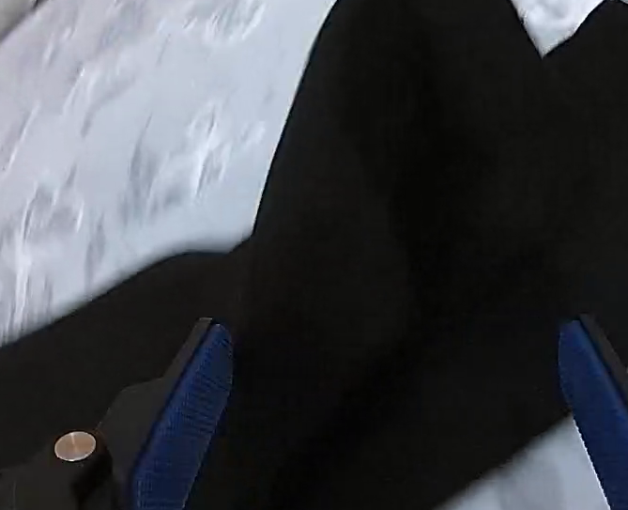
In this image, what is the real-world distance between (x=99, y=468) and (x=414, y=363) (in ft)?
0.389

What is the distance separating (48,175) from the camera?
16.28 inches

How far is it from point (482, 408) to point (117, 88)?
36.7 centimetres

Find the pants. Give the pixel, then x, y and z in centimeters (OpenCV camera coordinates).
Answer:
(485,208), at (5.2, -1.4, 17.2)

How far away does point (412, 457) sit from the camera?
169mm

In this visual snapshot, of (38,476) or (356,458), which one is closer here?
(38,476)

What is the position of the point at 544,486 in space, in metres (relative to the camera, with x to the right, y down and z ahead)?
(0.063, 0.068, 0.149)

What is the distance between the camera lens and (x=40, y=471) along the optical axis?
0.243ft

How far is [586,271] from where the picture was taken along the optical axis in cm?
16.3

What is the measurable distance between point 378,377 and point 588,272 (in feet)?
0.238

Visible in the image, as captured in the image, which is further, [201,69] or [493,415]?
[201,69]

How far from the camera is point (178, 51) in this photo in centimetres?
39.7

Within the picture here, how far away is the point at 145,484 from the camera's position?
7.9 centimetres

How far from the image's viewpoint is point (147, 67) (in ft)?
1.349

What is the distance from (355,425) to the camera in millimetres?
180

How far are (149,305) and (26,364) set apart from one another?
0.317 feet

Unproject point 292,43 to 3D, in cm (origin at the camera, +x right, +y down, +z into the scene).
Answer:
(-1.4, -12.1, 32.1)

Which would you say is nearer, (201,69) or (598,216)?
(598,216)
